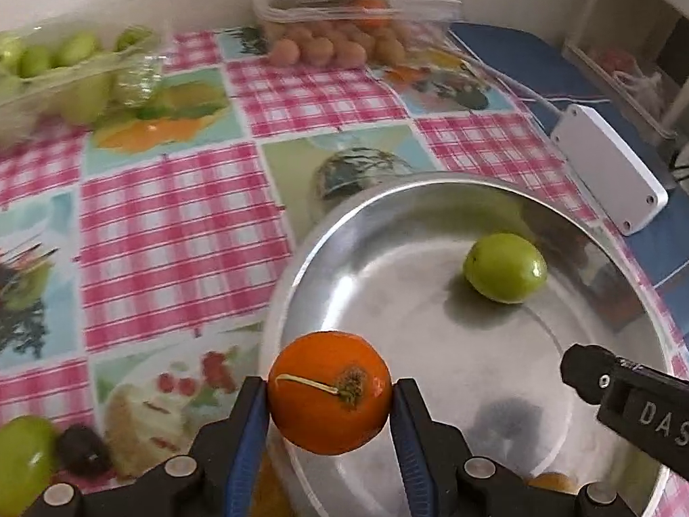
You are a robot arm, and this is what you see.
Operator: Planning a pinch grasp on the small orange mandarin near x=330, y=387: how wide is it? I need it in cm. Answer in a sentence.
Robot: The true width of the small orange mandarin near x=330, y=387 is 3.4 cm.
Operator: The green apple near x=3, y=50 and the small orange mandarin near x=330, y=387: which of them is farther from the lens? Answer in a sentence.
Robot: Between the green apple near x=3, y=50 and the small orange mandarin near x=330, y=387, the one lying at greater depth is the green apple.
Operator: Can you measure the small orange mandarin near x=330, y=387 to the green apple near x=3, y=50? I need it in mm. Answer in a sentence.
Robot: The estimated distance from the green apple near x=3, y=50 to the small orange mandarin near x=330, y=387 is 378 mm.
